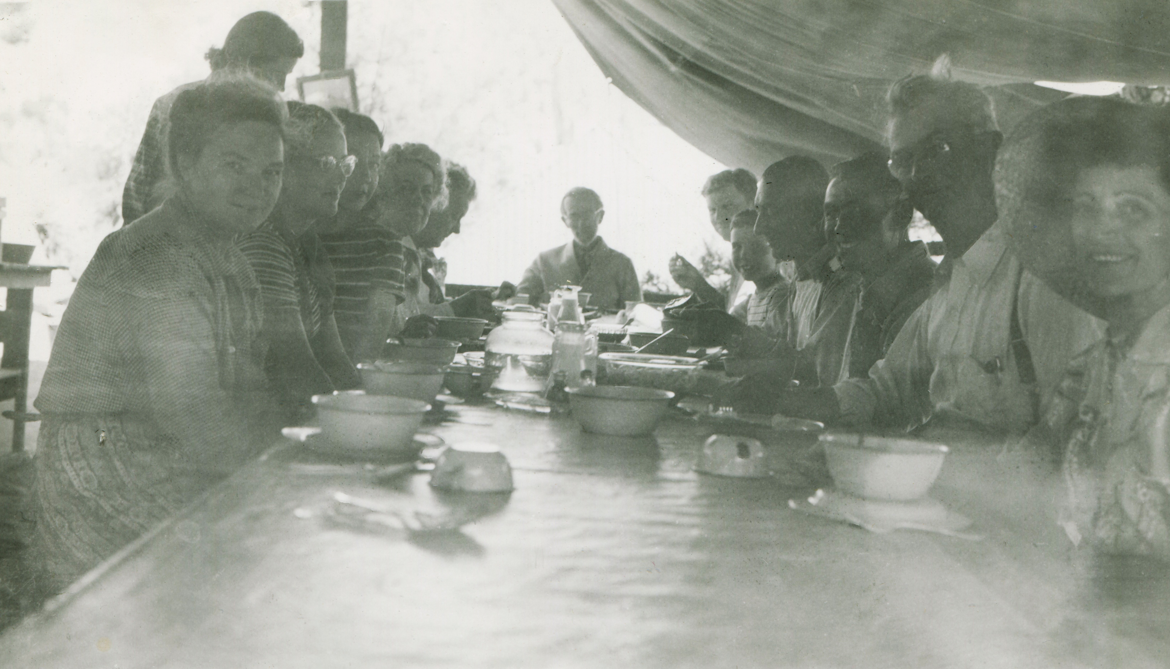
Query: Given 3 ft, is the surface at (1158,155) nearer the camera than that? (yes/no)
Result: No
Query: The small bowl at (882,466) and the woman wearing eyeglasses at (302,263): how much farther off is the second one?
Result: 4.1 ft
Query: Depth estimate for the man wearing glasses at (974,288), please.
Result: 7.5 ft
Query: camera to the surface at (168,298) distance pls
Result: 6.2 ft
